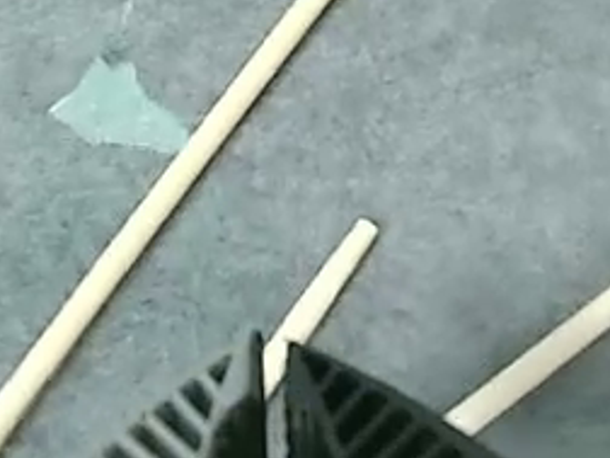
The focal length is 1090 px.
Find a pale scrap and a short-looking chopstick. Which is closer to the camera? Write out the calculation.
Pale scrap: at (119, 112), depth ≈ 22.1 cm
Short-looking chopstick: at (330, 272), depth ≈ 20.1 cm
Compare the depths: 20.1 < 22.1
Closer: short-looking chopstick
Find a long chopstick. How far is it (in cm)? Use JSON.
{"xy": [144, 236], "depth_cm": 20.9}
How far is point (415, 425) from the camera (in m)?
0.11
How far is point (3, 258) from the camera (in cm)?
21.3
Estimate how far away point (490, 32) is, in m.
0.22
